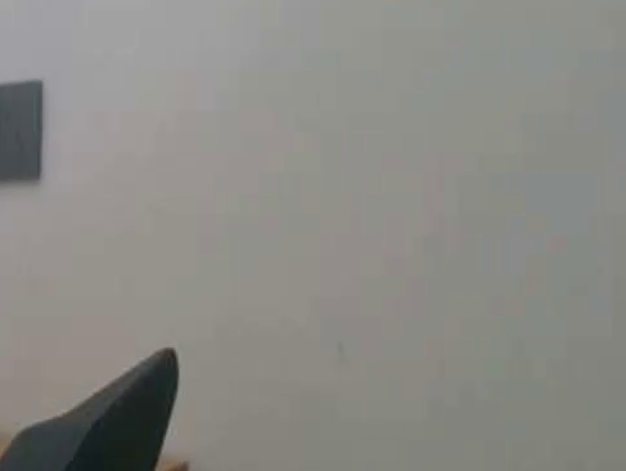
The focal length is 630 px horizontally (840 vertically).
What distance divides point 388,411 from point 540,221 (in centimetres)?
20.3

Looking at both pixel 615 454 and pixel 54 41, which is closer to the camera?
pixel 615 454

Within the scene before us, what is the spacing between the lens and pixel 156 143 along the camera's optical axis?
2.419 ft

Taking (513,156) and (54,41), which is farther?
(54,41)

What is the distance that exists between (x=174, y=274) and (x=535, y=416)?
406mm

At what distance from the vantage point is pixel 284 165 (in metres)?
0.675

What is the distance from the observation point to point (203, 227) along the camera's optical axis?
0.709 m

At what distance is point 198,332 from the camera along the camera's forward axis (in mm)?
706

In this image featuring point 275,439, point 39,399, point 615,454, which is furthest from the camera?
point 39,399

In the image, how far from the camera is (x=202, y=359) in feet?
2.305

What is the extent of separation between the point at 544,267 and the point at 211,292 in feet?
1.162

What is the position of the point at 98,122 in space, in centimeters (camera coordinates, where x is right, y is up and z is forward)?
(-24.7, 9.7, 76.8)

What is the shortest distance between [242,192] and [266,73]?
3.87 inches

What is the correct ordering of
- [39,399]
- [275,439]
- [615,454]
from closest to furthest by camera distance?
1. [615,454]
2. [275,439]
3. [39,399]

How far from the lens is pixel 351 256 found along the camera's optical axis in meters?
0.641

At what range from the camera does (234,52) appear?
703mm

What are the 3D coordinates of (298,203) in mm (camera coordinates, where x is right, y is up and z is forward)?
(-13, 24, 667)

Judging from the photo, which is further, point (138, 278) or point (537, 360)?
point (138, 278)

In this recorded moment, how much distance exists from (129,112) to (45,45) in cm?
13.6

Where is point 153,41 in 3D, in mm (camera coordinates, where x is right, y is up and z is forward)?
(-177, 163, 743)

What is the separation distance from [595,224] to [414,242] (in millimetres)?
172

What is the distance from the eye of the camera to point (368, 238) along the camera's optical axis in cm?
63.5

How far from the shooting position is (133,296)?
0.741 m
